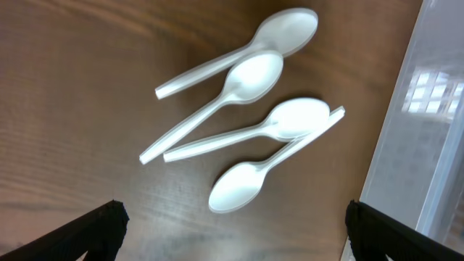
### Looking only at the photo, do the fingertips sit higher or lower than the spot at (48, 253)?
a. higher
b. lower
a

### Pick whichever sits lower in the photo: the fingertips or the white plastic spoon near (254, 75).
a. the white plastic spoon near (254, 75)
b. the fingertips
b

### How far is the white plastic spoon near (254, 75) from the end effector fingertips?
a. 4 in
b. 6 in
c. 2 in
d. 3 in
b

